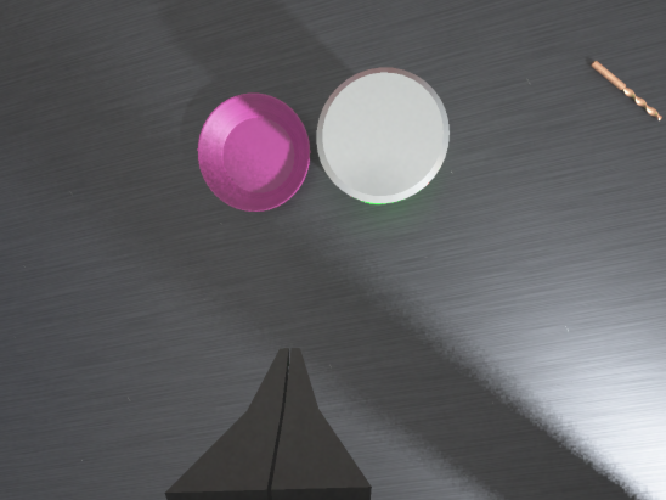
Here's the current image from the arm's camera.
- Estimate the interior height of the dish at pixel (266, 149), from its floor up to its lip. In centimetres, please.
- 1.4 centimetres
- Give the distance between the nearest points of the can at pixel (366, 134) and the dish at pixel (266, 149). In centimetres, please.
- 1.8 centimetres
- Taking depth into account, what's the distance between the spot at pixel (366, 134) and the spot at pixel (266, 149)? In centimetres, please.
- 13.9 centimetres
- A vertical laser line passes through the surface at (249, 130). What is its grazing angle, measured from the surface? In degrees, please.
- 90°
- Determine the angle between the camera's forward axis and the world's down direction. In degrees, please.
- 9°
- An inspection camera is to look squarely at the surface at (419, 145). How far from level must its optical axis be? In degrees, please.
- 90°
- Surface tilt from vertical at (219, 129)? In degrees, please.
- 47°
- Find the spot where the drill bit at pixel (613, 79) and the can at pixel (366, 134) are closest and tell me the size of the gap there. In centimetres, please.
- 13.8 centimetres
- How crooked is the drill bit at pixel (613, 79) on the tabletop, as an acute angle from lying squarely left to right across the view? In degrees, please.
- 39°
